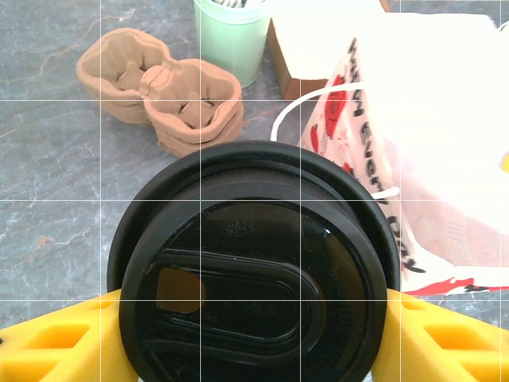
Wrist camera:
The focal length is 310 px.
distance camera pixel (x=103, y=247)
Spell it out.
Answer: four hundred eighteen millimetres
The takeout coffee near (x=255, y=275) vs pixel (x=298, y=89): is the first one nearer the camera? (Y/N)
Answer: Y
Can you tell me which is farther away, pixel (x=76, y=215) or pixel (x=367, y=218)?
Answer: pixel (x=76, y=215)
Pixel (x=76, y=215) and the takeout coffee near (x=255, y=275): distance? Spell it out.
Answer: four hundred twenty-one millimetres
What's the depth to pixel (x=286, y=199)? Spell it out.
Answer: seventy-six millimetres
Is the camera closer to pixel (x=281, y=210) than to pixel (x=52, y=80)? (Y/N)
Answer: Y
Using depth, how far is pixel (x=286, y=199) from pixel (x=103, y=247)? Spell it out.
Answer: four hundred five millimetres
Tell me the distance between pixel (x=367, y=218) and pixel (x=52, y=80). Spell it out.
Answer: five hundred fifty-three millimetres
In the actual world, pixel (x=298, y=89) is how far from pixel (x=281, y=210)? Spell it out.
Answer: four hundred fifty-two millimetres
